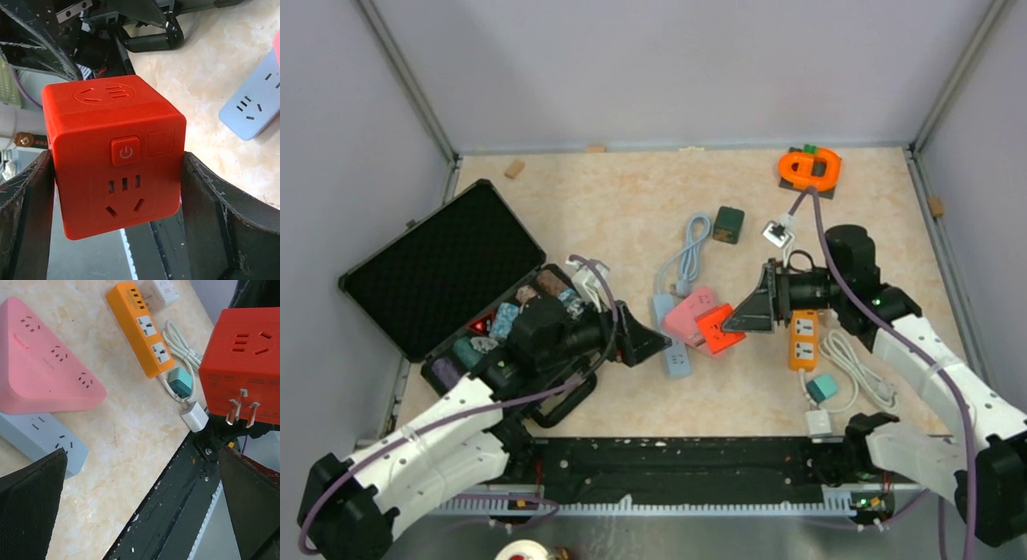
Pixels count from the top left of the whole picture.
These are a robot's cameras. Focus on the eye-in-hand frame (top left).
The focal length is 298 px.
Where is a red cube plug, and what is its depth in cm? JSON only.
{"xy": [116, 149], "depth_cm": 12.2}
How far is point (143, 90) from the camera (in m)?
0.151
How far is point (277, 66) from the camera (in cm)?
28.3
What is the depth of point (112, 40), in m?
0.561
